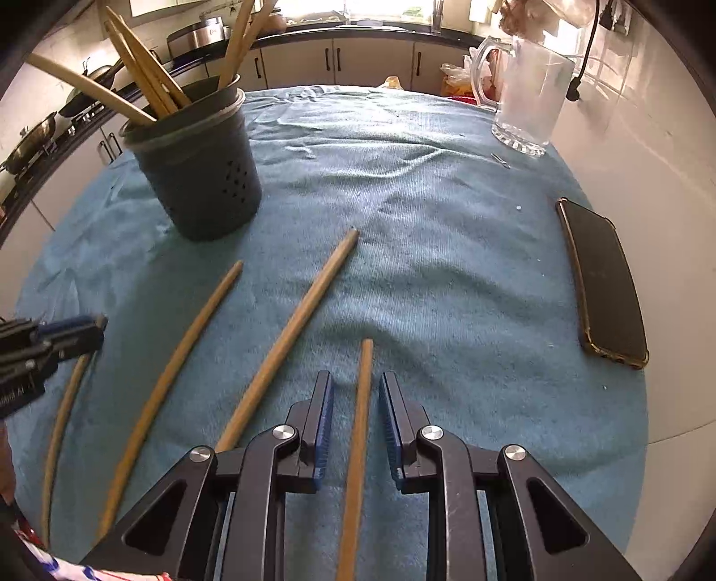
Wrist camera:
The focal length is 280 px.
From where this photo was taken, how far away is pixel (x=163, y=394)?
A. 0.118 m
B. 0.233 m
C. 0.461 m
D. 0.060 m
A.

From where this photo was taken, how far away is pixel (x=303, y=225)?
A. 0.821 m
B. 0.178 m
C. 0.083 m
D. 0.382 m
B.

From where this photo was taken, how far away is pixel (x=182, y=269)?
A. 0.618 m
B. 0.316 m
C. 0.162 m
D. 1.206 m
C.

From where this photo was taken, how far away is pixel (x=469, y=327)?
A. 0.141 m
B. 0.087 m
A.

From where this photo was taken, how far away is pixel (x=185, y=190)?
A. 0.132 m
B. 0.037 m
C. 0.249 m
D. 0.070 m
A.

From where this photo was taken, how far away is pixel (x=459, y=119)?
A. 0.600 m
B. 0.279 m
B.

